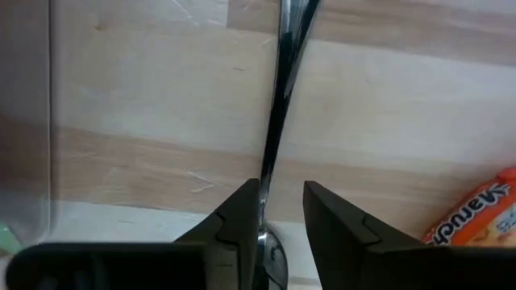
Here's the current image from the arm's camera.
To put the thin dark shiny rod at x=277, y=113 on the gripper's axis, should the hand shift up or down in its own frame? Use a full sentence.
In the tool frame, the vertical direction toward the thin dark shiny rod at x=277, y=113 is up.

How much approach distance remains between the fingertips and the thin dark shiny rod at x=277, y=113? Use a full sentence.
Moving straight along its axis, the tool tip reaches the level of the thin dark shiny rod at x=277, y=113 after 21 mm.

